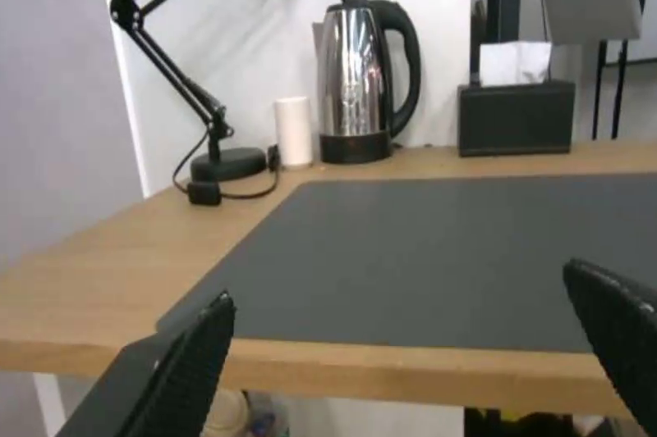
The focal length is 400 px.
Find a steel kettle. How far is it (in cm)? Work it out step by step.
Pixel: (361, 121)
Opposite edges: (318, 78), (420, 78)
Size in pixels = 420 - 318 = 102 px
Actual size: about 19.8 cm
Distance = focal length * actual size / size in pixels = 400 * 19.8 / 102 = 77.6 cm
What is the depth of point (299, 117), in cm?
72.2
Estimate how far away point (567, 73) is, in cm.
260.0
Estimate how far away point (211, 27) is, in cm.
89.9
